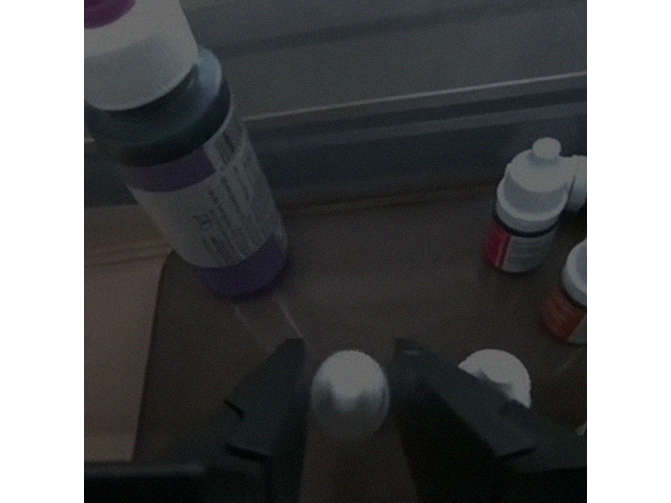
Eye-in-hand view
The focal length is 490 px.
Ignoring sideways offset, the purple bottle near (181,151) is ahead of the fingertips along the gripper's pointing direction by 2.3 centimeters.
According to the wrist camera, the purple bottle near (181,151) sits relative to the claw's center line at 4.2 centimeters up.
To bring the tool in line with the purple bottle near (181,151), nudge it left.
